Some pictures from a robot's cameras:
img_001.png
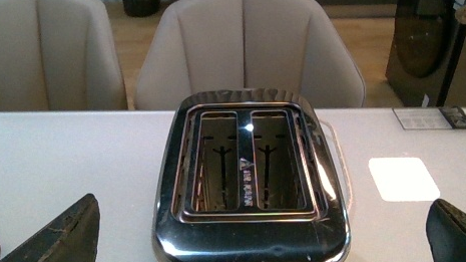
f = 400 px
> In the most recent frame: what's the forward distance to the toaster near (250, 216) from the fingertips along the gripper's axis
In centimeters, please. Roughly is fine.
Around 15 cm.
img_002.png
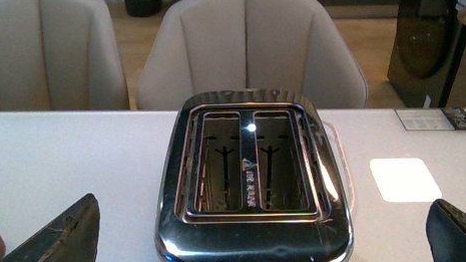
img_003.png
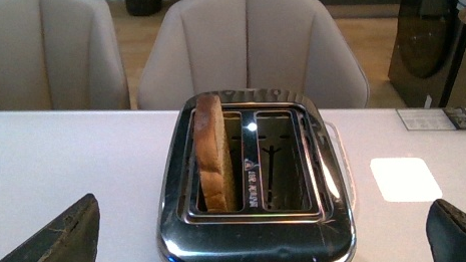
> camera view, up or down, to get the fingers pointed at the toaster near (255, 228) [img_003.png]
Down.
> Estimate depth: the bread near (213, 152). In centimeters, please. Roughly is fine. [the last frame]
Around 32 cm.
